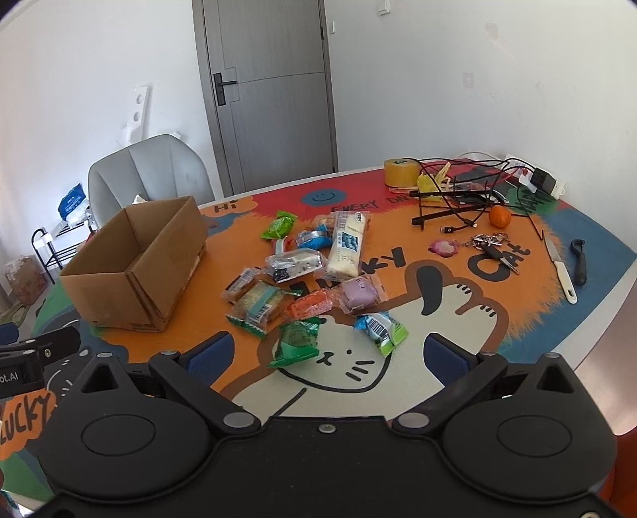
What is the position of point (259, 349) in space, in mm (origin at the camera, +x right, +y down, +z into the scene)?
(-69, 89, 293)

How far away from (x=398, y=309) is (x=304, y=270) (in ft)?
0.393

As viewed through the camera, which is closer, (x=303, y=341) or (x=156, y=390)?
(x=156, y=390)

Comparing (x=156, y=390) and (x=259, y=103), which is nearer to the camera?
(x=156, y=390)

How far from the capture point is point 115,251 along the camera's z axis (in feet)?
1.274

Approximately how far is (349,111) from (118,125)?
4.883 ft

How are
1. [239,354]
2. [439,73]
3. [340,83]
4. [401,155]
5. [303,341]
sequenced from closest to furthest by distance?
[303,341]
[239,354]
[439,73]
[401,155]
[340,83]

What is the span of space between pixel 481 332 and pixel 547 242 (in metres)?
0.260

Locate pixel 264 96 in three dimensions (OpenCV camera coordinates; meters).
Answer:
(-0.404, -1.068, 1.669)

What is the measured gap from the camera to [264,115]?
1744 millimetres

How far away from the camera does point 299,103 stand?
1.771 metres

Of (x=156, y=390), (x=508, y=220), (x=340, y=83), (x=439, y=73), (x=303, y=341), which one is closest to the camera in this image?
(x=156, y=390)

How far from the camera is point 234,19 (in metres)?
1.314

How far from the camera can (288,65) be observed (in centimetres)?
160.3

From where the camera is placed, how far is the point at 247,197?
63.3cm

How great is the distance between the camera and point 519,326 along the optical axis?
0.911 feet

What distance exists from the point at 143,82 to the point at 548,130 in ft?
6.641

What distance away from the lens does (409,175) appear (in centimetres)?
58.5

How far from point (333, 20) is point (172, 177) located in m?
1.394

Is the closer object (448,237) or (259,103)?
(448,237)

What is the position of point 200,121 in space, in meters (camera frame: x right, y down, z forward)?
(-0.806, -0.896, 1.613)

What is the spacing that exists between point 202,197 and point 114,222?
62.3cm

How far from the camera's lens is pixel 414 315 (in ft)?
1.027
